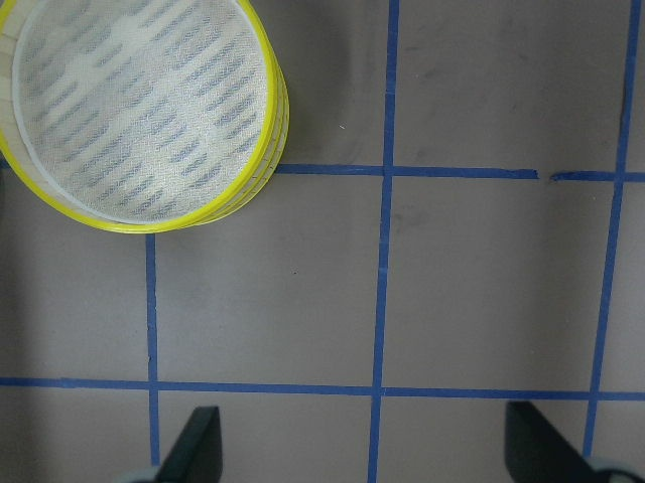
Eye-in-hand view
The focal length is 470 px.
From the camera, how far is the point at (73, 114)?
A: 383 mm
B: 807 mm
A
Camera distance of the point at (165, 390)?
A: 511 mm
B: 766 mm
A
Tell me how far into the scene the point at (263, 69) sits, measured from the camera.
A: 373 mm
B: 175 mm
A
is the point at (461, 272) further away than 300 mm from cam
A: Yes
B: No
A
What's the 3D distance the point at (216, 390) to the point at (73, 114)?
A: 628 mm
B: 155 mm
C: 77 mm
D: 311 mm
D
Check: the point at (216, 390) nearer than 820 mm to camera?
A: Yes
B: No
A
Estimate the real-world distance between the point at (263, 69) and the point at (461, 272).
A: 163 mm
B: 281 mm
B
What's the straight distance from the point at (161, 404) over to the point at (165, 390)?
A: 28 mm
B: 16 mm
B
